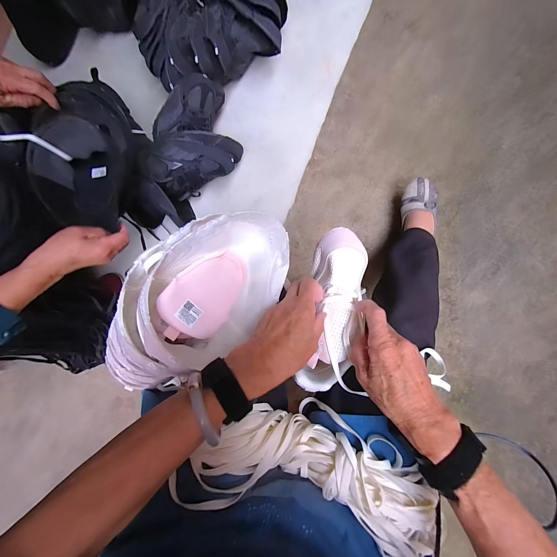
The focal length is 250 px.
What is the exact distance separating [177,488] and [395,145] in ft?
2.96

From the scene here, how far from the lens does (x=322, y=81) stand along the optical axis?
747mm

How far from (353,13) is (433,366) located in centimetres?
106.2

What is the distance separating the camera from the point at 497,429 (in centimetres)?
63.5

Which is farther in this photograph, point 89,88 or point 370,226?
point 370,226

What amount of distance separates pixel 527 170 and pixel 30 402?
5.150 ft

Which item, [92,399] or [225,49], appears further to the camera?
[92,399]

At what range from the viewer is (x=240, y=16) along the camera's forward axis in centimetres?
62.7

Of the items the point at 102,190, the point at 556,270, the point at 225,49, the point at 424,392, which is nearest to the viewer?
the point at 424,392

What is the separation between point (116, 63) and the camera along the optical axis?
0.80 m

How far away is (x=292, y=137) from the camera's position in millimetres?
737

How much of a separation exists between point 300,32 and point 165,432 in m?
1.05

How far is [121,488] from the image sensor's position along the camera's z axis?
0.582 feet

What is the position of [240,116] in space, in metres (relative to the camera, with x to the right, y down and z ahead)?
(-0.113, -0.481, 0.746)

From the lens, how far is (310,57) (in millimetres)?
754

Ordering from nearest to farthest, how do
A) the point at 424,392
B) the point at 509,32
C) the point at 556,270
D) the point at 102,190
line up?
1. the point at 424,392
2. the point at 102,190
3. the point at 556,270
4. the point at 509,32

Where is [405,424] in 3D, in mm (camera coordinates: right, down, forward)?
(126, 145, 249)

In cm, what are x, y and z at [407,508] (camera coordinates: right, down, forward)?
(14.0, 24.9, 27.1)

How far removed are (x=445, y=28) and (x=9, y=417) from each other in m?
1.75

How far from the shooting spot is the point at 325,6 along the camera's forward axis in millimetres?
767

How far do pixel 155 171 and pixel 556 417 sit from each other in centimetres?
118.9

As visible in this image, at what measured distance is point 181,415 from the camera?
0.21 metres
